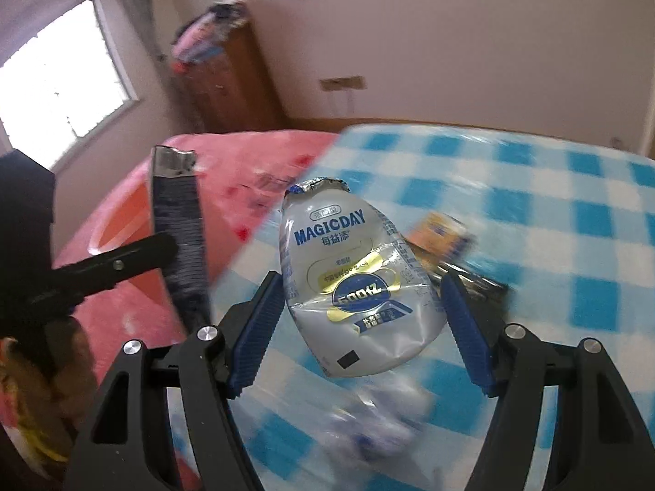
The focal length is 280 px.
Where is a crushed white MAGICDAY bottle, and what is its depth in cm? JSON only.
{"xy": [354, 272], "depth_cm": 10.8}
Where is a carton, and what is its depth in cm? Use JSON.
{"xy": [180, 240], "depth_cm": 14.5}
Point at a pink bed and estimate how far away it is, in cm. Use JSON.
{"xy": [253, 162], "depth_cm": 79.5}
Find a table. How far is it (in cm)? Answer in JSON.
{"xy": [592, 249], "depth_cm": 23.1}
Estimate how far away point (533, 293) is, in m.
0.23
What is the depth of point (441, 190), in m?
0.36
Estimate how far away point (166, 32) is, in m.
1.84
